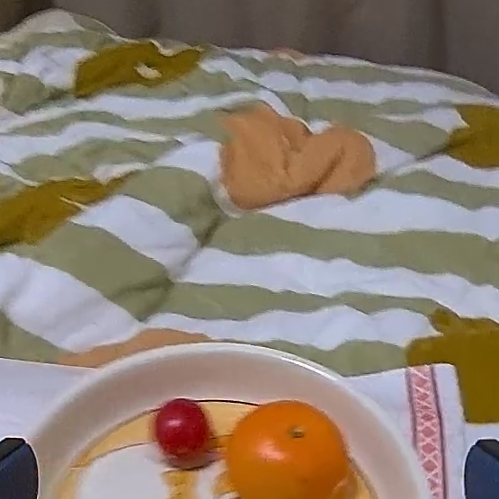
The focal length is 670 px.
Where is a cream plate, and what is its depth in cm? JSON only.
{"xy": [93, 404], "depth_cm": 34.3}
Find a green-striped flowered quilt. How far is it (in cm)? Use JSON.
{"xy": [102, 201], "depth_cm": 76.9}
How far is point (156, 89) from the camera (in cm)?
109.9
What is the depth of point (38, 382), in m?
0.392
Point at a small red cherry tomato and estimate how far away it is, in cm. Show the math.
Location: (181, 426)
Opposite edges: (167, 401), (200, 467)
Apparent size = sqrt((200 - 167)^2 + (467 - 401)^2) = 74 px
True size ≈ 3.8 cm
Distance from the camera = focal length * true size / apparent size = 670 * 3.8 / 74 = 34.4 cm
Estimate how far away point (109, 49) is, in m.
1.179
